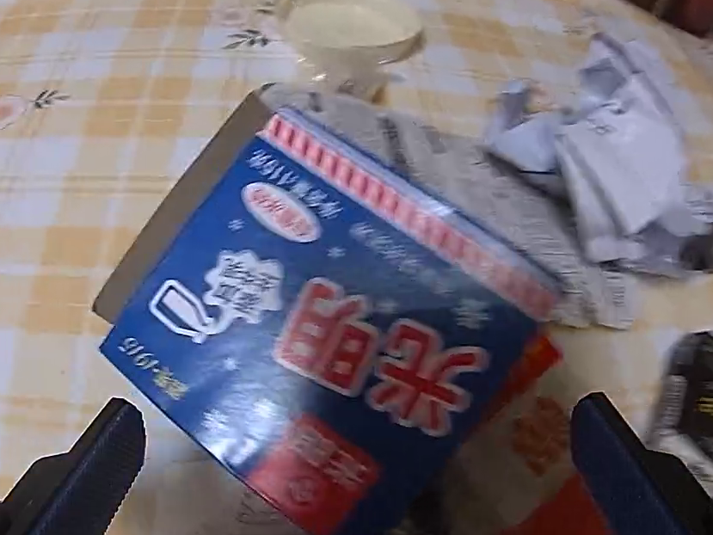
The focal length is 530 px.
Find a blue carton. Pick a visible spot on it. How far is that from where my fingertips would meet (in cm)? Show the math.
Where the fingertips would meet: pixel (352, 385), depth: about 13.1 cm
Blue carton: pixel (311, 314), depth: about 11.7 cm
Ahead = object depth - fingertip depth = 11.7 - 13.1 = -1.4 cm
Right of the fingertips: about -0.9 cm
Down from the fingertips: about -2.0 cm
Straight-line distance = sqrt(ahead^2 + right^2 + down^2) = sqrt((-1.4)^2 + (-0.9)^2 + (-2.0)^2) = 2.6 cm
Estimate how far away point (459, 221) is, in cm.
11.7
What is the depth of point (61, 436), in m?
0.146
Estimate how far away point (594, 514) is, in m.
0.133
